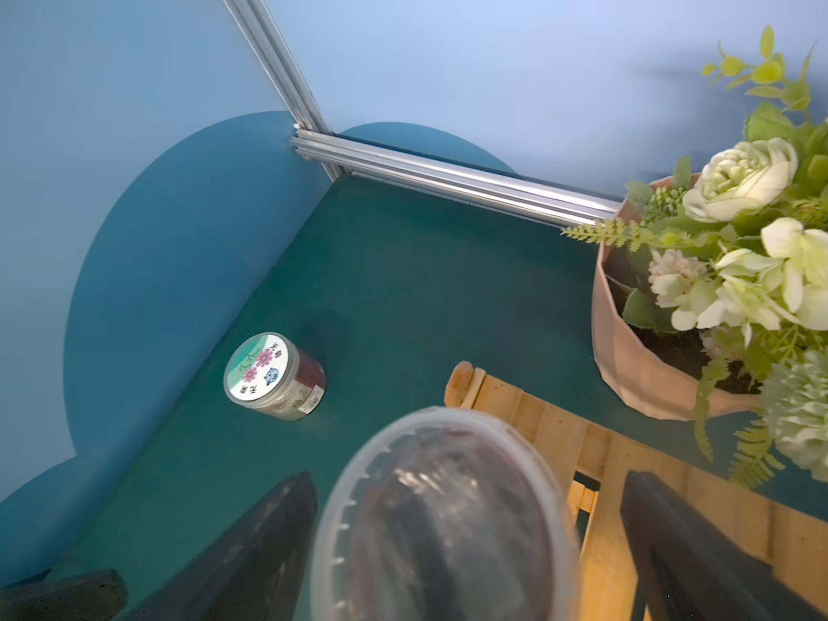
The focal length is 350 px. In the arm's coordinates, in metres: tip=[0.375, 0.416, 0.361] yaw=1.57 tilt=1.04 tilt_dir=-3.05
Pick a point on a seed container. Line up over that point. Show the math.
Seed container: pixel (444, 526)
Spot straight below the gripper: (466, 499)
Offset right in the picture ≈ -0.005 m
Offset up in the picture ≈ -0.006 m
Picture right, in the arm's axes = (cos(yaw), sin(yaw)) = (cos(1.57), sin(1.57)) = (0.001, 1.000)
Picture up, in the arm's axes = (-sin(yaw), cos(yaw)) = (-1.000, 0.001)
Move = offset right × picture right + offset up × picture up = -0.005 × (0.001, 1.000) + (-0.006) × (-1.000, 0.001) = (0.006, -0.005) m
New position = tip + move = (0.375, 0.416) + (0.006, -0.005) = (0.381, 0.411) m
Distance to move = √(0.006² + (-0.005)²) = 0.008 m
Lined up to begin with (within 0.02 m)? 0.008 < 0.02, so yes
